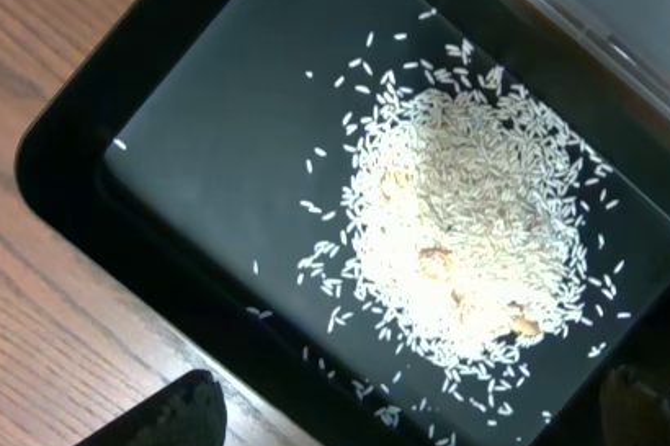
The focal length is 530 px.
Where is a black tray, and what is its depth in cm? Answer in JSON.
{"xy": [138, 198], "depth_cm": 24.7}
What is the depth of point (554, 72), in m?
0.238
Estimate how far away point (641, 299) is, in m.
0.259
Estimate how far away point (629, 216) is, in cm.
25.6
